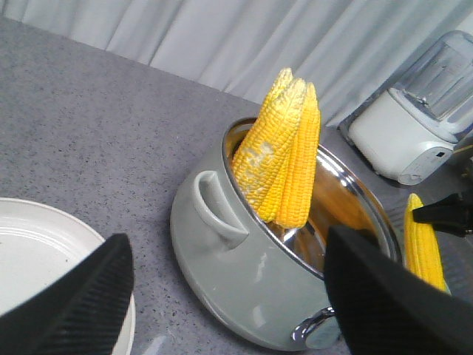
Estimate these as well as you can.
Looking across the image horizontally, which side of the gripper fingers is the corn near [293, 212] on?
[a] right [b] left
[a] right
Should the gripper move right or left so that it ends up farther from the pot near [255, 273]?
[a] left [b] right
[a] left
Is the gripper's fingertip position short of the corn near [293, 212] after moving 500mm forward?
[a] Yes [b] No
[b] No
